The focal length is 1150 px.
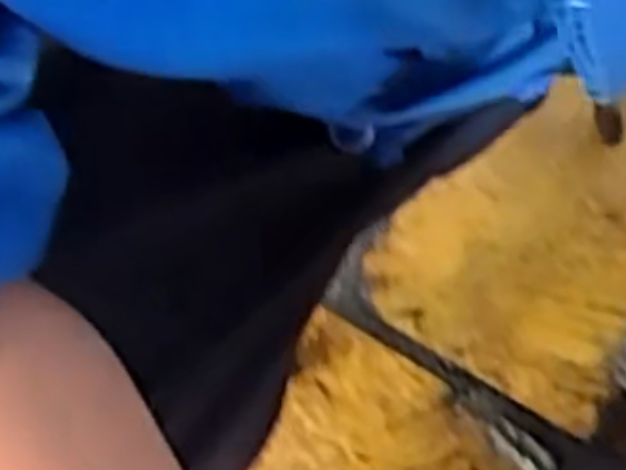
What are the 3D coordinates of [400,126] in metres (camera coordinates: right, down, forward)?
(0.037, -0.046, 0.483)

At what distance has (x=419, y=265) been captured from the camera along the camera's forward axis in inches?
36.86

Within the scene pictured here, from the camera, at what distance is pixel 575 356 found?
904 millimetres

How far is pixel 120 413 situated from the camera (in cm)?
34.0

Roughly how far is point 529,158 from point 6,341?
70.5 centimetres

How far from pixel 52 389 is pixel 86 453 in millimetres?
22

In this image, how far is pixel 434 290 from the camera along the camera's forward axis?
93.1cm

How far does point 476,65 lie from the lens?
485 mm

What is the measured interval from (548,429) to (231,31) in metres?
0.584

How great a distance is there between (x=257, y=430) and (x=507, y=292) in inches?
19.15

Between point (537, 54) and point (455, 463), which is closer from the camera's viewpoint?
point (537, 54)

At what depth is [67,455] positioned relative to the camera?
1.021ft

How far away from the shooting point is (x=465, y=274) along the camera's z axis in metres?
0.936

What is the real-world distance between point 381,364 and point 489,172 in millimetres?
188

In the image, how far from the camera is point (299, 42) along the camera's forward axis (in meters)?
0.409

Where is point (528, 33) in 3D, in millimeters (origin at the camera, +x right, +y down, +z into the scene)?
(90, -84, 472)

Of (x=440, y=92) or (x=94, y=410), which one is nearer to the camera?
(x=94, y=410)

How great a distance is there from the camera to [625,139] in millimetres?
970

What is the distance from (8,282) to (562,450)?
61.5 cm

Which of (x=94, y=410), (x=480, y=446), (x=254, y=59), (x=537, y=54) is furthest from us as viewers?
(x=480, y=446)

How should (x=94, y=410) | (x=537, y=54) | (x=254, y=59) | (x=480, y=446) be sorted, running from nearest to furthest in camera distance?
(x=94, y=410)
(x=254, y=59)
(x=537, y=54)
(x=480, y=446)

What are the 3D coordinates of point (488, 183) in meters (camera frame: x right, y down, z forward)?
(0.149, -0.043, 0.966)

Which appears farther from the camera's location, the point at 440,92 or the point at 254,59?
the point at 440,92
